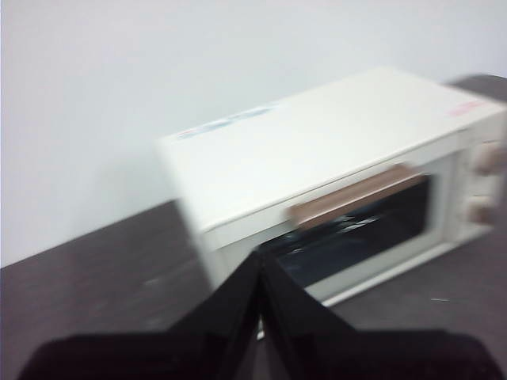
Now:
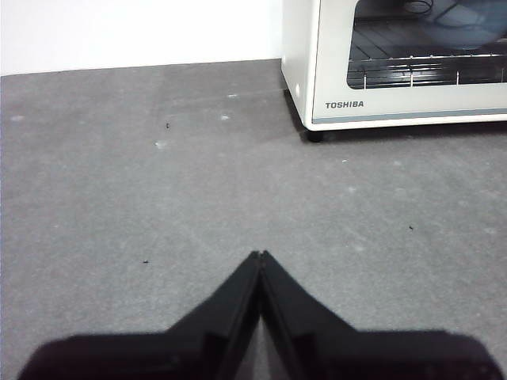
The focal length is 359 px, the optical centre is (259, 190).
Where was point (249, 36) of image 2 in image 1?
[148, 194]
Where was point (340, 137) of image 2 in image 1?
hidden
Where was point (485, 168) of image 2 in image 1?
hidden
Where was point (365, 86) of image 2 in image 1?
hidden
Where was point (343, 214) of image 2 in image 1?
out of view
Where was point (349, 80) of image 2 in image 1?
hidden
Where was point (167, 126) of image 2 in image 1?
hidden
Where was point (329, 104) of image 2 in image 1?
hidden
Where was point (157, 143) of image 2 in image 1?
out of view
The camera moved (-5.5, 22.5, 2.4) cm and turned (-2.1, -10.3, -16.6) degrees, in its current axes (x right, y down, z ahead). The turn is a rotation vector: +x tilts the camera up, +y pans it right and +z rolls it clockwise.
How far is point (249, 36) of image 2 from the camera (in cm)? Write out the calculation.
Same point in image 1: (148, 194)
Lens distortion: small
Without the rotation = (148, 194) rotated by (2.1, 10.3, 16.6) degrees = (220, 159)
Disparity in y = 159 - 36 = 123 px
Pixels from centre = 159 - 190 = -31 px
Depth = (focal length · move down - pixels from centre · move ahead) / disparity = (359 · 22.5 - (-31) · 2.4) / 123 = (8077.5 - (-74.4)) / 123 = 8151.9 / 123 = 66.3 cm
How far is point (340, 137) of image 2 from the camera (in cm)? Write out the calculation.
Same point in image 1: hidden, so can't triangulate
Estimated depth ≈ 42.9 cm
